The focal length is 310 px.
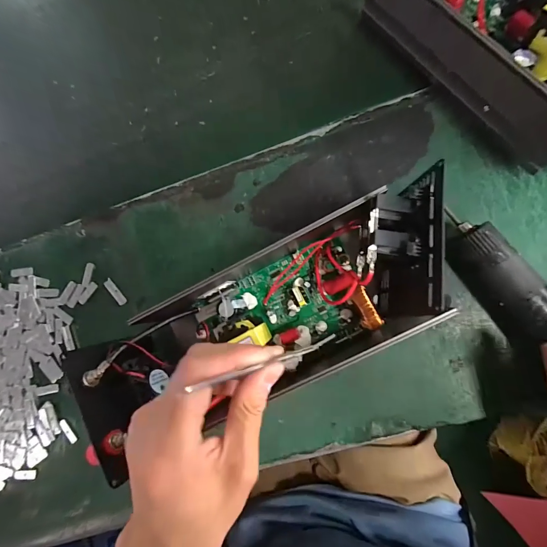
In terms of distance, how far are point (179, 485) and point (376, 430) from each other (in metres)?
0.189

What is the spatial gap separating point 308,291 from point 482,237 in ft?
0.460

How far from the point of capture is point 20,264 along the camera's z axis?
1.083 ft

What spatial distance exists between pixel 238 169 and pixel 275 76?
0.346 feet

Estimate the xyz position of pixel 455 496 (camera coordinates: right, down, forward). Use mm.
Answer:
(219, 268, 372)

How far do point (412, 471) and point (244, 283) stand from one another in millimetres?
296

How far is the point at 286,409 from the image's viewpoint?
284 mm

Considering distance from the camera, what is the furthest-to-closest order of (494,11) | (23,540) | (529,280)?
(23,540)
(494,11)
(529,280)

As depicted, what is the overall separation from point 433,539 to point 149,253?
0.415m

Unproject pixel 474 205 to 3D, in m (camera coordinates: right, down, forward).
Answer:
(0.174, -0.059, 0.268)

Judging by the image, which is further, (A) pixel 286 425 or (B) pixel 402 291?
(A) pixel 286 425

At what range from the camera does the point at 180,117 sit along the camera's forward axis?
1.064ft

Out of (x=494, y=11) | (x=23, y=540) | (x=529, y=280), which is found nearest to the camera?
(x=529, y=280)

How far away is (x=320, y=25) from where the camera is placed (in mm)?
308

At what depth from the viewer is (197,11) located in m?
0.329

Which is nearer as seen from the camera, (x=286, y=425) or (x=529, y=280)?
(x=529, y=280)

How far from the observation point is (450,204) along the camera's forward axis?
26.8 centimetres

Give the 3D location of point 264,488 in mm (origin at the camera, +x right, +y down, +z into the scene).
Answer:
(-11, 267, 385)

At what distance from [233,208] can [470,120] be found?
0.729ft

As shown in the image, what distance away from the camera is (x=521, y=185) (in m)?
0.263

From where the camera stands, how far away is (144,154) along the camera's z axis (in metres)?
0.321

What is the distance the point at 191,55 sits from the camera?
32.8 cm

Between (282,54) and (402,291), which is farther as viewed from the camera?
(282,54)
